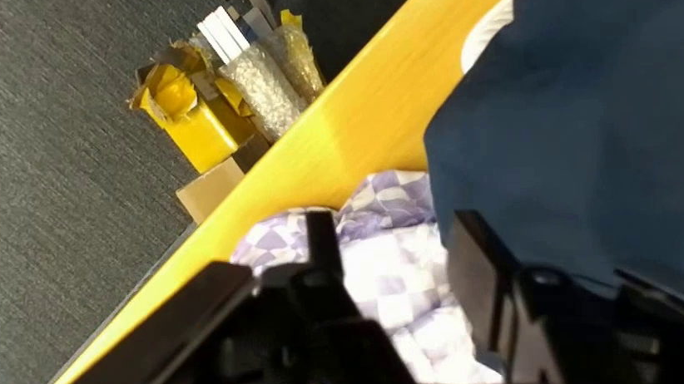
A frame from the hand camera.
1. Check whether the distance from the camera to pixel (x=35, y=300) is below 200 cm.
Yes
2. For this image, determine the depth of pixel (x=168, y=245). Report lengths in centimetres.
I'd say 119.3 cm.
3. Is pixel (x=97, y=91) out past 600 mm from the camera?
Yes
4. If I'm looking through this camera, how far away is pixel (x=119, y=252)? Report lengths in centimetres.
119.4 cm or so.
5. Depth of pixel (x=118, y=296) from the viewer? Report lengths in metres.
That's 1.216 m.
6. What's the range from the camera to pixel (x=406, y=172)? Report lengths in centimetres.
It's roughly 34.7 cm from the lens.
